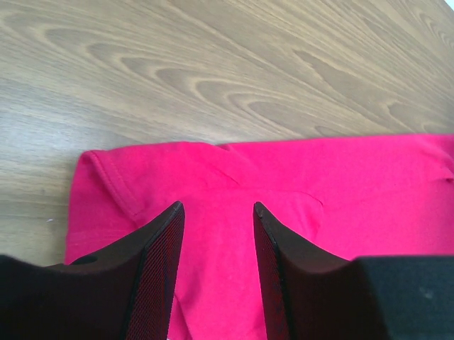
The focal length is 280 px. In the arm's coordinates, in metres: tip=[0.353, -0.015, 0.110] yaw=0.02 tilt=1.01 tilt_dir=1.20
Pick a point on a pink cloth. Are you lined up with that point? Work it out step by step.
Pink cloth: pixel (364, 195)
Where the gripper would land if lowered straight down: (166, 199)
Error right in the image ≈ 0.272 m
Error up in the image ≈ -0.005 m
Image right, in the arm's axes = (cos(yaw), sin(yaw)) = (cos(0.02), sin(0.02)) = (1.000, 0.020)
Image up, in the arm's axes = (-sin(yaw), cos(yaw)) = (-0.020, 1.000)
Move = error right × image right + error up × image up = 0.272 × (1.000, 0.020) + (-0.005) × (-0.020, 1.000) = (0.272, 0.000) m
Goal = tip + move = (0.353, -0.015) + (0.272, 0.000) = (0.625, -0.015) m
Length of the move = √(0.272² + 0.000²) = 0.272 m
Lined up (within 0.02 m)? 0.272 ≥ 0.02, so no
